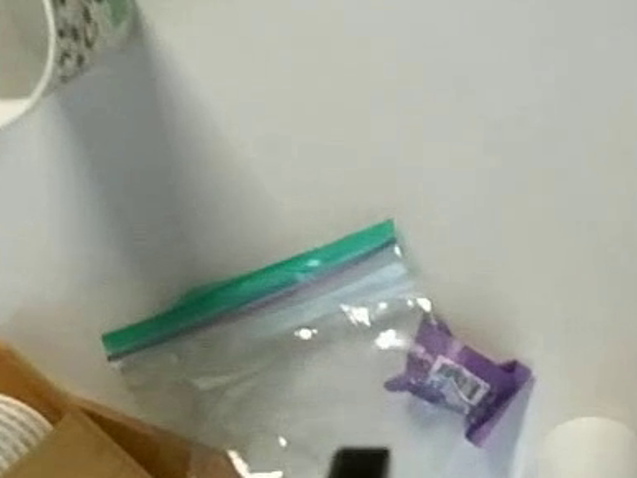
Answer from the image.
If I drew a straight line from the point at [150, 150] to the point at [535, 355], how long would it be?
A: 45.4 centimeters
B: 22.3 centimeters
=> B
I'd like to know the distance between the purple wrapper at pixel [460, 379] and the point at [464, 178].
A: 5.1 centimeters
B: 10.1 centimeters
C: 2.5 centimeters
D: 1.3 centimeters
=> B
How much is the distance from the point at [563, 131] to the point at [255, 427]?
A: 12.8 centimeters
B: 22.9 centimeters
=> B
Depth estimate for the purple wrapper at pixel [460, 379], please.
A: 32.6 centimeters
B: 113.7 centimeters
C: 60.8 centimeters
D: 17.4 centimeters
=> C
Does the point at [150, 150] sit beyond the 30 centimeters mark from the camera?
A: Yes
B: No
=> A
